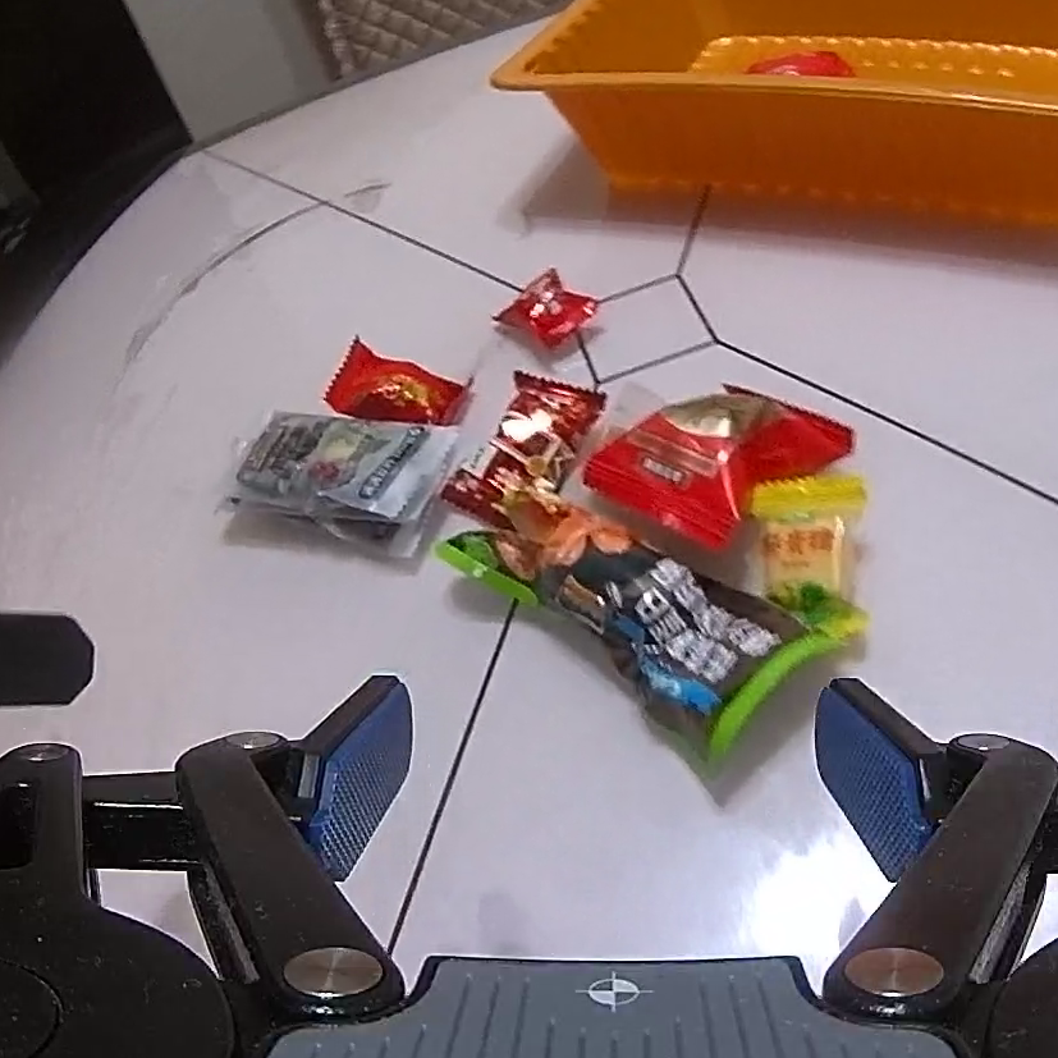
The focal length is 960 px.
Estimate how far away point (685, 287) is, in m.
0.367
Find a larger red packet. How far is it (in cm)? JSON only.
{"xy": [710, 459], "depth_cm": 25.7}
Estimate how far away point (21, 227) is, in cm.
257.3
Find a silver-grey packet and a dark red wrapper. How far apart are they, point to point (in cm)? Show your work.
Silver-grey packet: pixel (340, 477), depth ≈ 30.2 cm
Dark red wrapper: pixel (523, 459), depth ≈ 30.4 cm
Gap across the image ≈ 6.0 cm
Depth gap = 30.4 − 30.2 = 0.2 cm
Total distance = √(gap across the image² + depth gap²) = √(6.0² + 0.2²) = 6.0 cm
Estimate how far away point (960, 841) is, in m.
0.074
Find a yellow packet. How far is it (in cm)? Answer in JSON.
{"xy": [807, 543], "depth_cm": 25.0}
